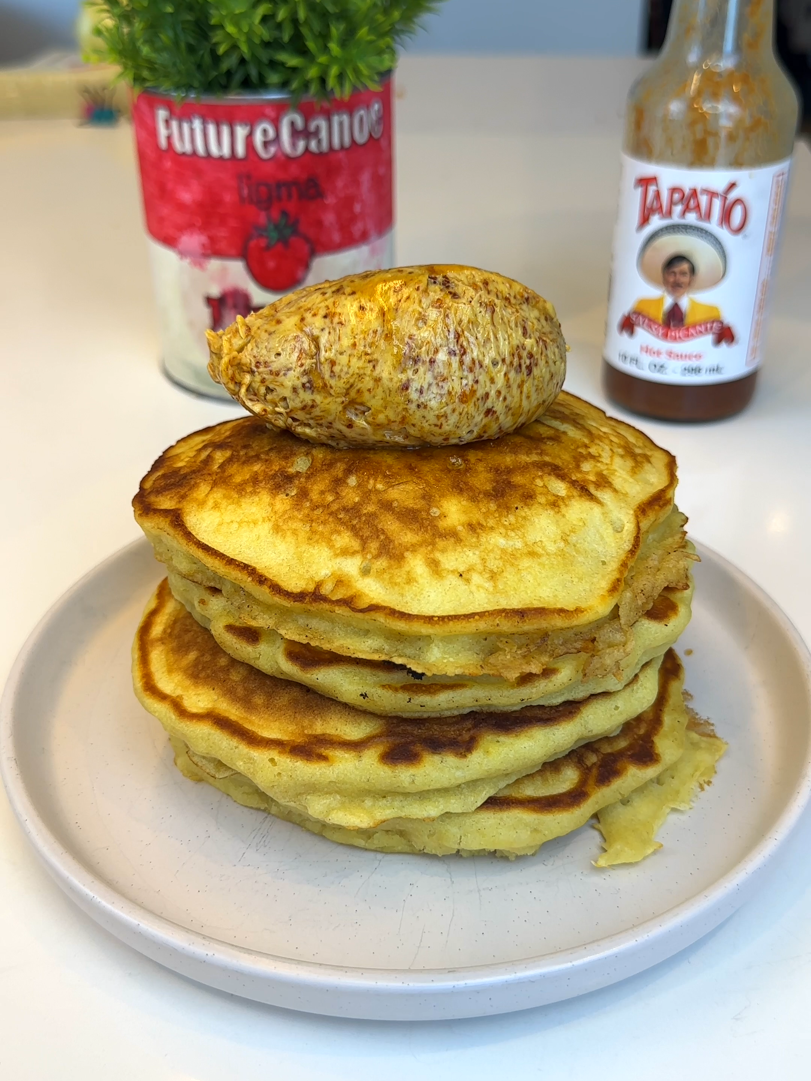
Would the stack of pancakes @ (428, 631) make it through a 0.075 meters-wide passage? Answer yes or no.

No

Tell me the width of the tomato can @ (257, 207) in the real world. A rough figure will do. Answer in a sentence.

The real-world width of the tomato can @ (257, 207) is close to 0.09 meters.

how wide would u say the bottle label @ (691, 269) is
A rough figure will do. Answer in a sentence.

The bottle label @ (691, 269) has a width of 0.05 meters.

Which one is more distant from the lens: the tomato can @ (257, 207) or the stack of pancakes @ (428, 631)? Answer in a sentence.

Out of the tomato can @ (257, 207) and the stack of pancakes @ (428, 631), the one further from the camera is the tomato can.

How long is the metal can rim @ (250, 96), measured along its longest visible side? A rough figure will do. Answer in a sentence.

Physically, the metal can rim @ (250, 96) is about 0.08 meters in length.

What is the maximum extent of the golden brown pancake @ (428, 541)? A rough figure will do. Answer in a sentence.

Along its longest axis, the golden brown pancake @ (428, 541) measures 0.13 meters.

